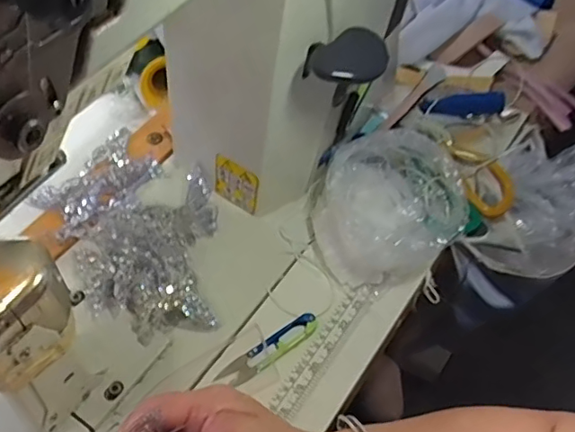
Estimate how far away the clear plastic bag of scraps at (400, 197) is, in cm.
52.9
